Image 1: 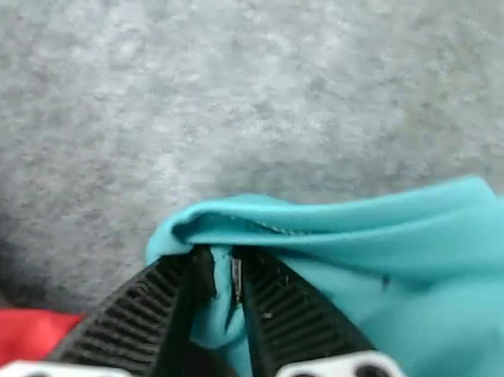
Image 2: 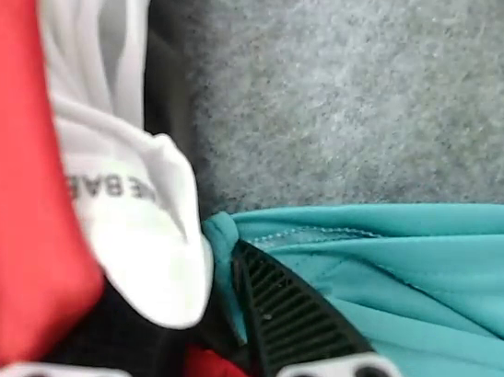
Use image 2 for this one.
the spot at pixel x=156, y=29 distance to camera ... 11.3 cm
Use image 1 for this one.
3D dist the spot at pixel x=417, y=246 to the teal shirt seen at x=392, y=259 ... 0.7 cm
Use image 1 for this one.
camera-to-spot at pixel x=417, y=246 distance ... 11.9 cm
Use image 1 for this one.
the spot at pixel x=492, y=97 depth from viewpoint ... 12.9 cm
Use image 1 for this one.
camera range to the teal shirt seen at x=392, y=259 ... 12.0 cm
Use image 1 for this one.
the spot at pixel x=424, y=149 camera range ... 12.9 cm
